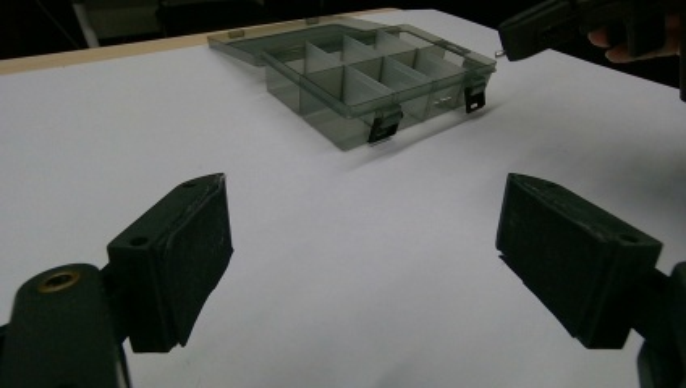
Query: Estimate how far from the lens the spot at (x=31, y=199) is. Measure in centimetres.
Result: Its depth is about 21.7 cm.
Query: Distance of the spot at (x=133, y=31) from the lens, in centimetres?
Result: The camera is 141.3 cm from the spot at (x=133, y=31).
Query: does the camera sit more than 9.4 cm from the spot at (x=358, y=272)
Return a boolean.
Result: true
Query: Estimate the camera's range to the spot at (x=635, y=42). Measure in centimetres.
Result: 21.5 cm.
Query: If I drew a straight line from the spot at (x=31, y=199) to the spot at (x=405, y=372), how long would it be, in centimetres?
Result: Somewhere around 24.3 cm.
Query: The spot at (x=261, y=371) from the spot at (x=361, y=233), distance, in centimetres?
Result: About 9.8 cm, straight-line.
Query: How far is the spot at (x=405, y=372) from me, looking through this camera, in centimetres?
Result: 16.0 cm from the camera.
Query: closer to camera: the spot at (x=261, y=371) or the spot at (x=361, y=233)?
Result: The spot at (x=261, y=371), I think.
